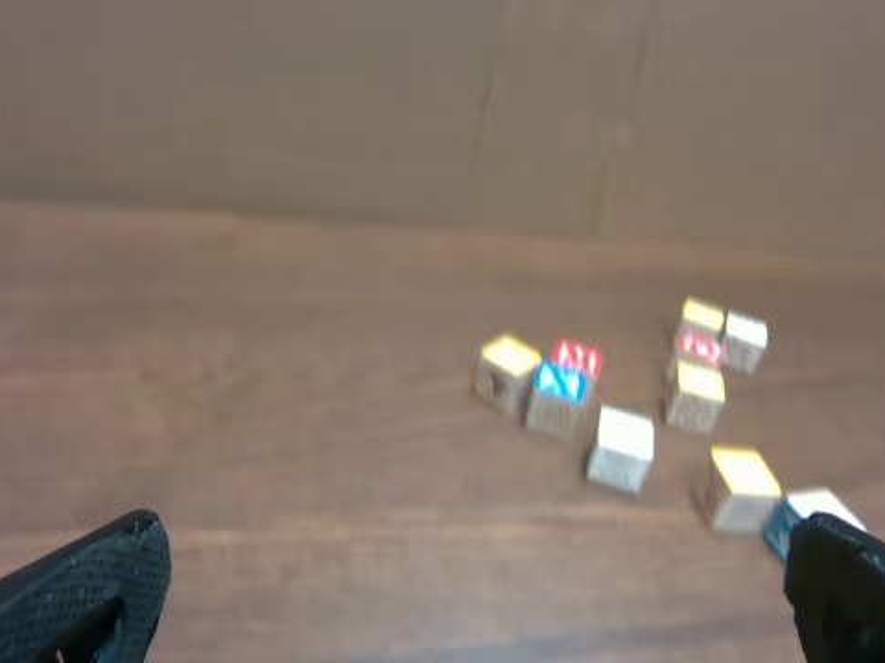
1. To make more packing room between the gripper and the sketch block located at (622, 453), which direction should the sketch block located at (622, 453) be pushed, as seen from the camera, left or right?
Right
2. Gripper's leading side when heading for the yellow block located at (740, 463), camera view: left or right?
Right
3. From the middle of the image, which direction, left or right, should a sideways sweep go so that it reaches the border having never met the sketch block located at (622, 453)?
Left
